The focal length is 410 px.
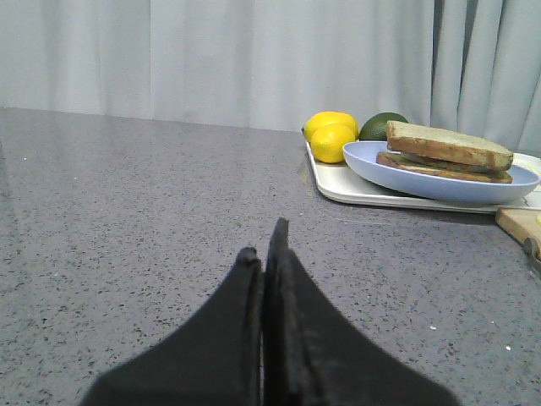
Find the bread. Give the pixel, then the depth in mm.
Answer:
(449,143), 471 mm

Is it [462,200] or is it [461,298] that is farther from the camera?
[462,200]

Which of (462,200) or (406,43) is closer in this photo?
(462,200)

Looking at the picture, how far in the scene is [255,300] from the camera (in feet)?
0.31

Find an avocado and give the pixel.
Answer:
(382, 126)

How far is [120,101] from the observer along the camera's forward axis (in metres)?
0.77

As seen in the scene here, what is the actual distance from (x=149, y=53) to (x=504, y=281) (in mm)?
644

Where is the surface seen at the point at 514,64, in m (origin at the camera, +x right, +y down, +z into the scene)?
(0.435, -0.214, 0.748)

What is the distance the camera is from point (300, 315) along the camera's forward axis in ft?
0.27

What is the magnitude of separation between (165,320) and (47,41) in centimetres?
66.4

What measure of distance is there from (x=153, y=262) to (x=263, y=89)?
1.677 ft

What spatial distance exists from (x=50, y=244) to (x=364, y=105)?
1.970ft

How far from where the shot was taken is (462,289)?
312mm

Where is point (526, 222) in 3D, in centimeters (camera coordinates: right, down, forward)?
(24.4, 3.6, 40.1)

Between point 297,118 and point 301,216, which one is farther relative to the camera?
point 297,118

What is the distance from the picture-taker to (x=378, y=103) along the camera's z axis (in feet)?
2.54

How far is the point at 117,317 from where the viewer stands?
0.25 metres

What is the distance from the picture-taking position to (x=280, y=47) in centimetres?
73.5

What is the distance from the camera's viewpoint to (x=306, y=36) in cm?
72.8
